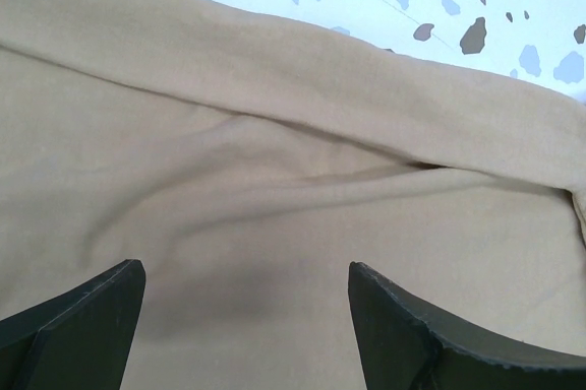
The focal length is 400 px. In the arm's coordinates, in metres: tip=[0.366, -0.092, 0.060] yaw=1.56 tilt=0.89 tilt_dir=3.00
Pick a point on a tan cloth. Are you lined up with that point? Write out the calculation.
Tan cloth: pixel (125, 116)
Going straight down, the gripper lands at: (233, 259)
Offset right in the picture ≈ -0.053 m
Offset up in the picture ≈ 0.068 m
Picture right, in the arm's axes = (cos(yaw), sin(yaw)) = (cos(1.56), sin(1.56)) = (0.011, 1.000)
Picture up, in the arm's axes = (-sin(yaw), cos(yaw)) = (-1.000, 0.011)
Move = offset right * picture right + offset up * picture up = -0.053 * (0.011, 1.000) + 0.068 * (-1.000, 0.011) = (-0.069, -0.052) m
Goal = tip + move = (0.366, -0.092) + (-0.069, -0.052) = (0.297, -0.144) m
Distance to move = sqrt((-0.069)^2 + (-0.052)^2) = 0.086 m
Lined up (within 0.02 m)? 0.086 >= 0.02, so no
